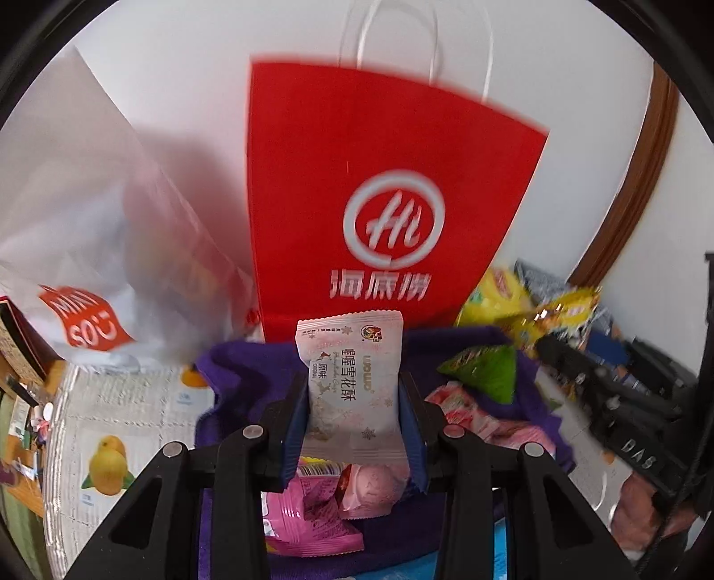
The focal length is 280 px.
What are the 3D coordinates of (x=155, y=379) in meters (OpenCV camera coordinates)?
(-0.210, 0.074, 0.230)

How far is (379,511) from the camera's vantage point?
0.168 metres

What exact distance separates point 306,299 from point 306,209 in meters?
0.091

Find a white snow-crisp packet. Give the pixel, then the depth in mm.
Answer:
(353, 384), 109 mm

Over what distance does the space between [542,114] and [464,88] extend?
0.135 metres

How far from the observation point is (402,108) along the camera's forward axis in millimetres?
139

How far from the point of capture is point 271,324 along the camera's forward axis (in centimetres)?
26.6

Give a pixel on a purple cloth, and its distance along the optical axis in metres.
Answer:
(469,344), 0.307 metres

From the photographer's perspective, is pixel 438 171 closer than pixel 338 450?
No

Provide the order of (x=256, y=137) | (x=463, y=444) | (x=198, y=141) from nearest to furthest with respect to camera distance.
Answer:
(x=463, y=444)
(x=256, y=137)
(x=198, y=141)

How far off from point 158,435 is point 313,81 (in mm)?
308

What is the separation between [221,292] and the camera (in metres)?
0.243

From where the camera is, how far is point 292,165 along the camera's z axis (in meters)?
0.158

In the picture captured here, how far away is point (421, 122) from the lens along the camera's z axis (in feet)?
0.483

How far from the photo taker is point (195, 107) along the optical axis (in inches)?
6.79

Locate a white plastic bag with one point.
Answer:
[89, 223]

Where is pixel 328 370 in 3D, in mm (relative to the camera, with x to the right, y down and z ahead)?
(-10, 25, 112)

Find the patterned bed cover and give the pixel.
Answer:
(116, 402)

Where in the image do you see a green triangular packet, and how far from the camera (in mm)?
(487, 368), 259 mm

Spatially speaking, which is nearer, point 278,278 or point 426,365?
point 278,278

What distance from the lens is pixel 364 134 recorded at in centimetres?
15.0

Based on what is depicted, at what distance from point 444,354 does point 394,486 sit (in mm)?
173

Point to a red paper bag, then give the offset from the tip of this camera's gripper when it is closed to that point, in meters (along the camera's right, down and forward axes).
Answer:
[379,188], offset (0.020, -0.122, 0.052)
